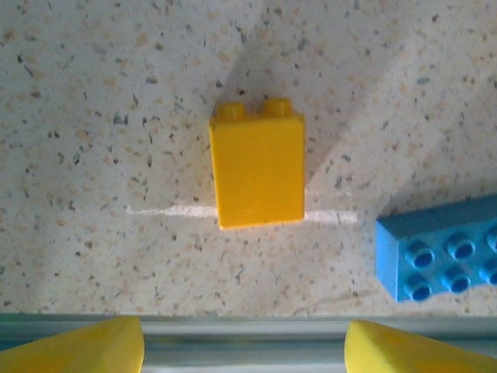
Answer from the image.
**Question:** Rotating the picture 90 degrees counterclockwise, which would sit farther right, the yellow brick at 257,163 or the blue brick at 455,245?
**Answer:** The blue brick.

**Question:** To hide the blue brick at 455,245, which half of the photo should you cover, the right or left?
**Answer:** Right.

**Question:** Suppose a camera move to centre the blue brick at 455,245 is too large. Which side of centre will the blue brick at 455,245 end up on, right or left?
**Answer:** Left.

